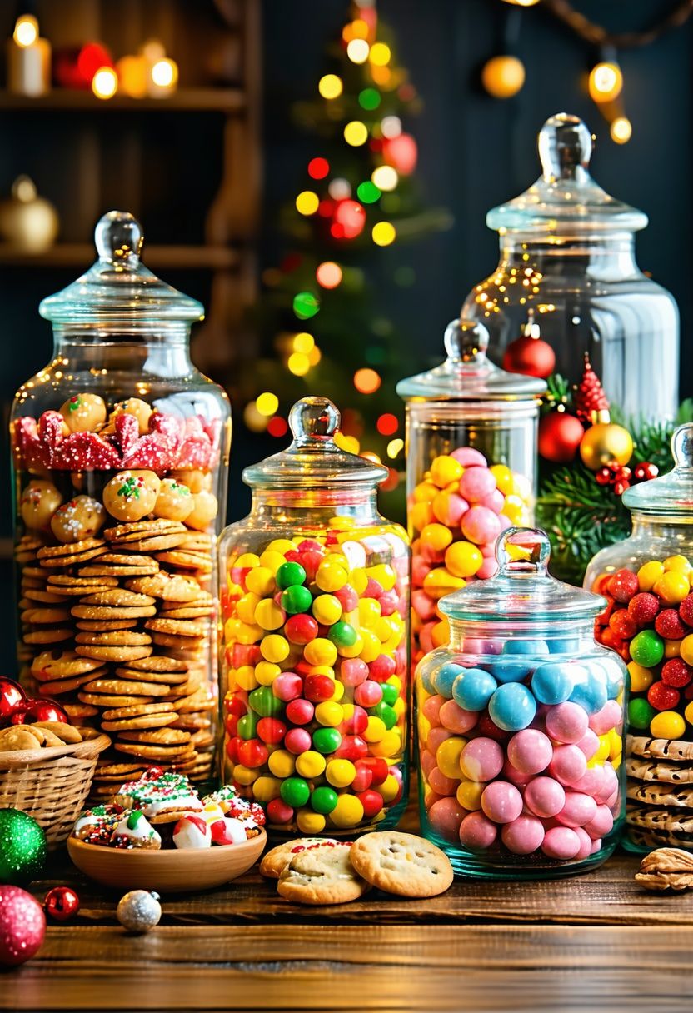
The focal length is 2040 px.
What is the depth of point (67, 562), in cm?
136.6
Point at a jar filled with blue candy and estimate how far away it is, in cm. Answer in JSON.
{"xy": [522, 726], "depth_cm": 124.3}
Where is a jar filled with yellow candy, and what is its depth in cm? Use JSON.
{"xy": [317, 637], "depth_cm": 131.7}
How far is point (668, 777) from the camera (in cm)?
130.2
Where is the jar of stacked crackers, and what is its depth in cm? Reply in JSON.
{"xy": [121, 516], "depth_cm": 136.0}
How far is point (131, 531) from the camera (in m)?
1.363
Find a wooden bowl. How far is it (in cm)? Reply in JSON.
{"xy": [167, 864], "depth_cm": 123.0}
